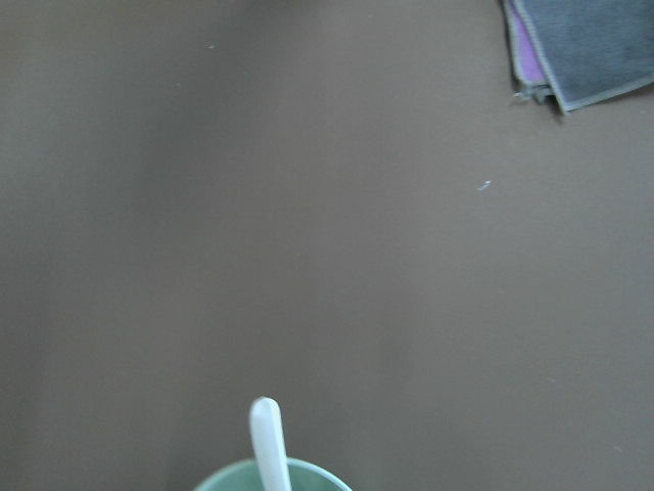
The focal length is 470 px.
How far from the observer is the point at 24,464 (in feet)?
1.13

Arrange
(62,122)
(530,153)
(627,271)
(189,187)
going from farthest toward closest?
(62,122), (189,187), (530,153), (627,271)

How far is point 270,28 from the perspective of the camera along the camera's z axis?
1.370 ft

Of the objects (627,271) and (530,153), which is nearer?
(627,271)

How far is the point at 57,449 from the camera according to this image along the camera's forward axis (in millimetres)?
344

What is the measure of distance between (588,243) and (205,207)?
28.9 centimetres

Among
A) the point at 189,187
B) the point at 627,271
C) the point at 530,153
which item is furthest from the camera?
the point at 189,187

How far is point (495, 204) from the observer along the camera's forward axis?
352mm

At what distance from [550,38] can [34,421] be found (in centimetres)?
49.4

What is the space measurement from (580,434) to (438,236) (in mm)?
159

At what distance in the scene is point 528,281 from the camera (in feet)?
1.10

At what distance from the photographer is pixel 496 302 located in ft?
1.10

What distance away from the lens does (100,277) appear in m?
0.38

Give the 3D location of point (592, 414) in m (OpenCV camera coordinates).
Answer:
(0.173, 0.112, 0.309)

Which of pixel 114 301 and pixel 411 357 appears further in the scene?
pixel 114 301

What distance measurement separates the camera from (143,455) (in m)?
0.34

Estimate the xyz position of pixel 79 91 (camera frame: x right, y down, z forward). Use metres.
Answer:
(-0.224, -0.137, 0.425)

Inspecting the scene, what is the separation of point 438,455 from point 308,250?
0.17 m

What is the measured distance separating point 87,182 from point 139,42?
0.457 feet

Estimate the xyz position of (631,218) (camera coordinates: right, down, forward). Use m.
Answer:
(0.217, -0.018, 0.338)

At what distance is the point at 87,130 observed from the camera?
413 mm
